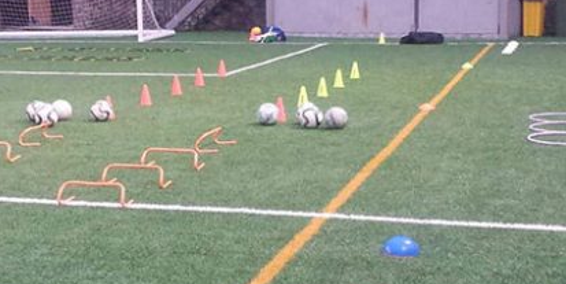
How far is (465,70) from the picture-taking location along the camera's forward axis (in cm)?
1539

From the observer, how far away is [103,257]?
5418mm

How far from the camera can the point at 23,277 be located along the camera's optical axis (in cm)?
508

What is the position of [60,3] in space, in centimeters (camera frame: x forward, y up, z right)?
(2876, 438, -702)

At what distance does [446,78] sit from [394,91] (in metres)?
1.72

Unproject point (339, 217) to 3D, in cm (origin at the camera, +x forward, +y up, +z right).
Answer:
(625, -51, 38)

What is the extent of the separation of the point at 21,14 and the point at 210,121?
2087cm

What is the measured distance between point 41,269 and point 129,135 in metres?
4.54

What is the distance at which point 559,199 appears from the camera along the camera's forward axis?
6.68m

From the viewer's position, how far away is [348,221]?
6.15 meters

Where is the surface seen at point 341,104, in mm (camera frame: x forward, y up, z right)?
(11621, 468, 743)

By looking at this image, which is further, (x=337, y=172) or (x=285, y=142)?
(x=285, y=142)

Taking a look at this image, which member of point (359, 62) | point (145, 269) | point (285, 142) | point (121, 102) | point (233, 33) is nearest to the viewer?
point (145, 269)

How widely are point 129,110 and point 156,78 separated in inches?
140

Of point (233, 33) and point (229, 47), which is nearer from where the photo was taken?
point (229, 47)

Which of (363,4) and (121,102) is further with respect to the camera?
(363,4)

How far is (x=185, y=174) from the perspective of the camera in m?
7.65

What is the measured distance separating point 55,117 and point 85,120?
1.75 feet

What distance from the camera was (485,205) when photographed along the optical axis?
654 cm

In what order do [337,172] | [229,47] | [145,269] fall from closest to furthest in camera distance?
[145,269] → [337,172] → [229,47]

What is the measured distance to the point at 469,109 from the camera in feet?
36.4

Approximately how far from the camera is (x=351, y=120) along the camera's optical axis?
10.4m

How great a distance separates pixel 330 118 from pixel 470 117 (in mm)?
1789
